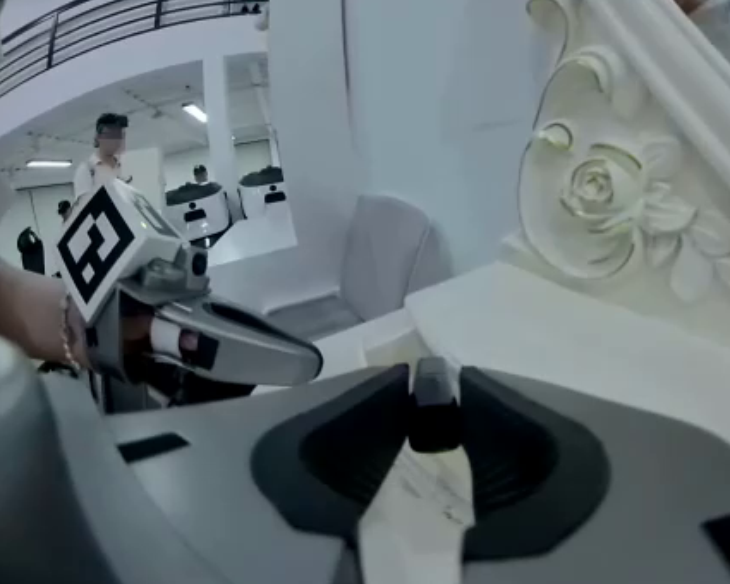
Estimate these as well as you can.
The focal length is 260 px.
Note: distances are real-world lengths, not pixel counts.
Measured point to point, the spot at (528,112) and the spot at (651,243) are 0.188 m apart.
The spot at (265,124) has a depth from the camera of 3.226 m.
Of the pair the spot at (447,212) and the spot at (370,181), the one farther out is the spot at (370,181).
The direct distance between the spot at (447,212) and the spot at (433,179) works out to 0.068 m.
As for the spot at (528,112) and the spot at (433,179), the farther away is the spot at (433,179).
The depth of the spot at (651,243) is 0.104 m.
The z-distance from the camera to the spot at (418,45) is 0.324 m.
